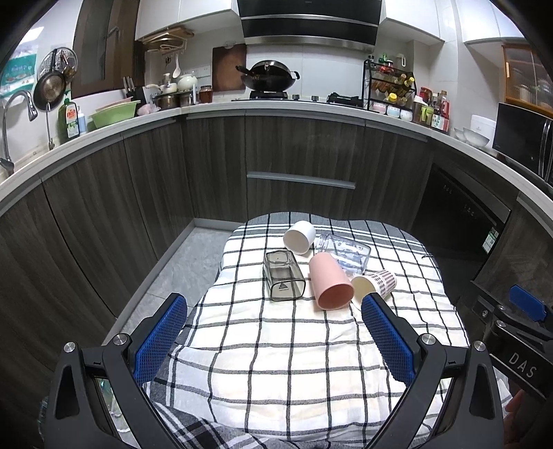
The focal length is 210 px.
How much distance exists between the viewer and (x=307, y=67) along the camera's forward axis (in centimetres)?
116.3

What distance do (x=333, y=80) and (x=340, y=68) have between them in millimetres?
120

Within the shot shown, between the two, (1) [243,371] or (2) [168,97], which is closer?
(1) [243,371]

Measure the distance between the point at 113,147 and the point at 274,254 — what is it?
0.74 meters

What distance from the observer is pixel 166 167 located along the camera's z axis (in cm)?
97.7

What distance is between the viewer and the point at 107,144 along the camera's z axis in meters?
0.56

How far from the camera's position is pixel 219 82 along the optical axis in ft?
4.25

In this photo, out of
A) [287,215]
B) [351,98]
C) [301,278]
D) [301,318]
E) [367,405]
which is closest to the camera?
[367,405]

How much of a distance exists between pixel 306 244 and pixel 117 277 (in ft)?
2.62

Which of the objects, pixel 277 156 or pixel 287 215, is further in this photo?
pixel 277 156

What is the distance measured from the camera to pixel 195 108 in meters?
0.93

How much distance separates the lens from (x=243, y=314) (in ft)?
1.23

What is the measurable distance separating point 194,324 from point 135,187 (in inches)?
29.06

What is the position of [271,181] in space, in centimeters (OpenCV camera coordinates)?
(-1.4, -28.6, 114.3)

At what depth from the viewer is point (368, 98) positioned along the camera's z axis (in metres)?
1.04

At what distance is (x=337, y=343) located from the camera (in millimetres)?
324

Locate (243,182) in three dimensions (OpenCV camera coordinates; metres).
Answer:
(-0.175, -0.290, 1.175)

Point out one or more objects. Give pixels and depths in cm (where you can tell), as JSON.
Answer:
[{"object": "smoky square cup", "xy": [283, 276], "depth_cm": 43.1}, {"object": "white cup", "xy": [299, 236], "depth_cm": 49.5}, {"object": "patterned paper cup", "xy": [376, 283], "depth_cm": 35.8}, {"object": "clear printed glass", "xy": [345, 254]}, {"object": "checked cloth", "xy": [276, 345], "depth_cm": 32.5}, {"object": "pink cup", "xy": [330, 281], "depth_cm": 36.5}]
